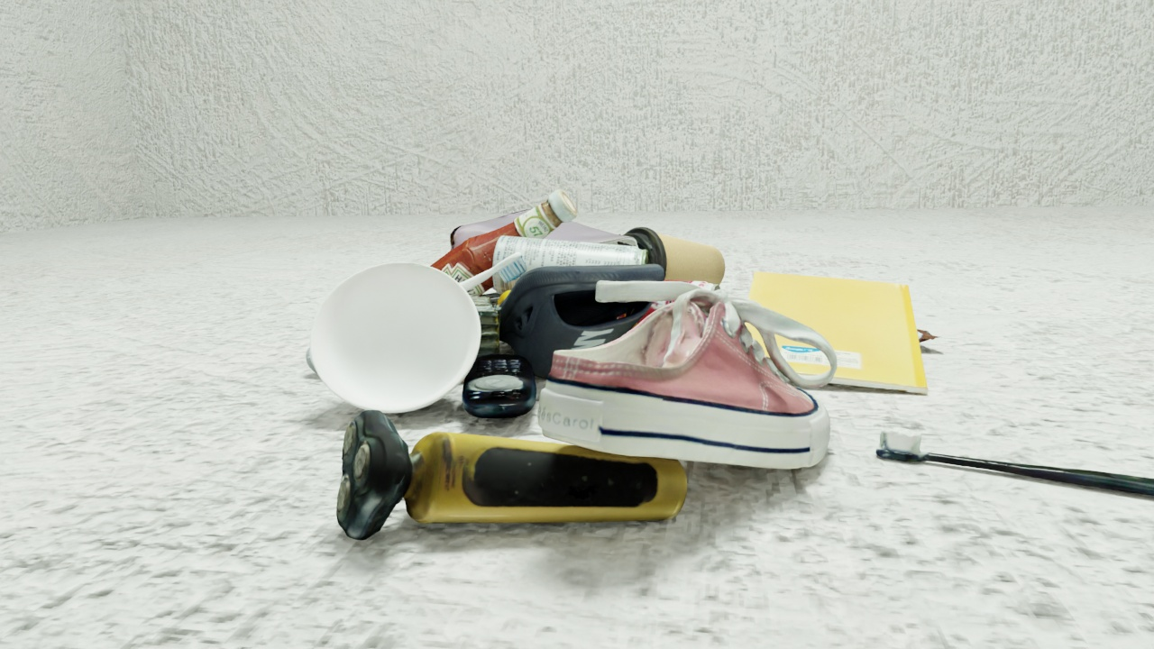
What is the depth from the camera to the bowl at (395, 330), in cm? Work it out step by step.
Opposite edges: (309, 341), (480, 341)
Actual size parallel to the image plane ≈ 12.6 cm
Size in pixels = 480 − 309 = 171 px
Focal length ≈ 830 px
Depth = focal length × actual size / size in pixels = 830 × 12.6 / 171 = 61.2 cm
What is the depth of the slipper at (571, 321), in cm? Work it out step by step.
Opposite edges: (511, 350), (662, 267)
Actual size parallel to the image plane ≈ 14.6 cm
Size in pixels = √((662 − 511)² + (350 − 267)²) = 172 px
Depth = focal length × actual size / size in pixels = 830 × 14.6 / 172 = 70.5 cm
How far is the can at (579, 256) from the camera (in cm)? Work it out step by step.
Opposite edges: (493, 282), (647, 251)
Actual size parallel to the image plane ≈ 15.3 cm
Size in pixels = √((647 − 493)² + (282 − 251)²) = 157 px
Depth = focal length × actual size / size in pixels = 830 × 15.3 / 157 = 80.9 cm
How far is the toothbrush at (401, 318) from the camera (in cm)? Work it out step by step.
Opposite edges: (310, 366), (520, 254)
Actual size parallel to the image plane ≈ 18.9 cm
Size in pixels = √((520 − 310)² + (366 − 254)²) = 238 px
Depth = focal length × actual size / size in pixels = 830 × 18.9 / 238 = 65.9 cm
